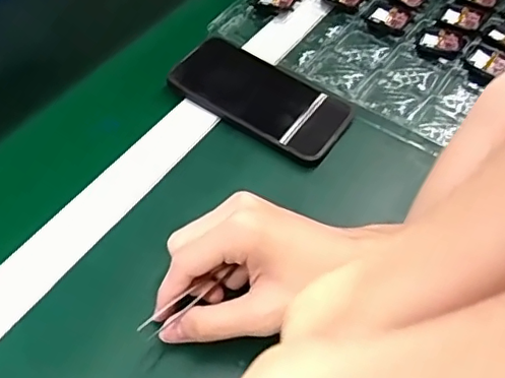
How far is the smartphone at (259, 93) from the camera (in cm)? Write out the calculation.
Edge pixels: (184, 57), (336, 142)
Real size parallel to the image plane ≈ 15.8 cm
Apparent size = sqrt((336 - 184)^2 + (142 - 57)^2) = 174 px
Focal length ≈ 590 px
Depth = focal length * real size / apparent size = 590 * 15.8 / 174 = 53.6 cm
